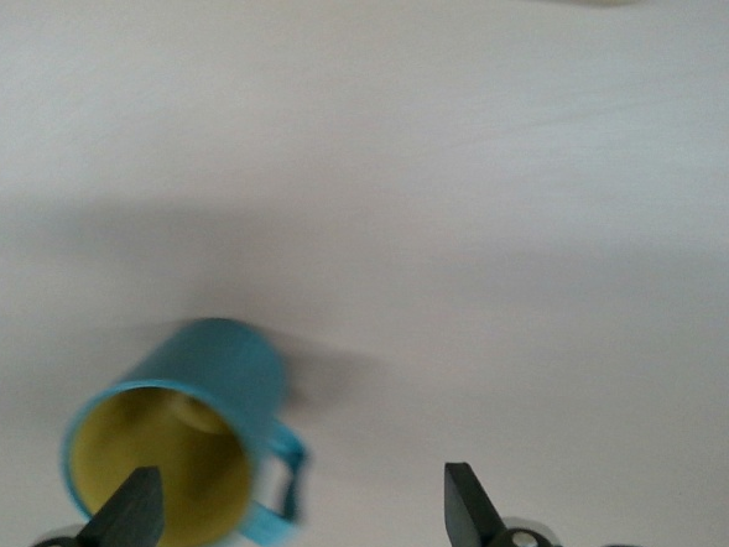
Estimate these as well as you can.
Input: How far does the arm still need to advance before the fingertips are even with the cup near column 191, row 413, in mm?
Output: Approximately 120 millimetres.
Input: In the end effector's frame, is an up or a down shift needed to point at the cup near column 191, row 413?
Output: Move the gripper down.
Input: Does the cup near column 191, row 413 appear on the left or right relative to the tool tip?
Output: Should be left.
